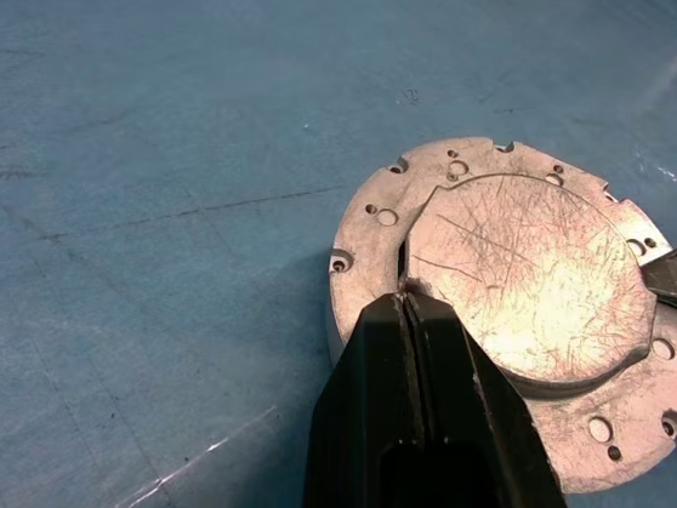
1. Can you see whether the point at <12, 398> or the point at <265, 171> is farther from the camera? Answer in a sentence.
Ranking the point at <12, 398> and the point at <265, 171> by depth, the farther comes out as the point at <265, 171>.
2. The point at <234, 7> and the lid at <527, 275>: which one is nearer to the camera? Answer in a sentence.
In this photo, of the point at <234, 7> and the lid at <527, 275>, the one closer to the camera is the lid at <527, 275>.
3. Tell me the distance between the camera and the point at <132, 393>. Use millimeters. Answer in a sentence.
The camera sees the point at <132, 393> at a depth of 119 mm.
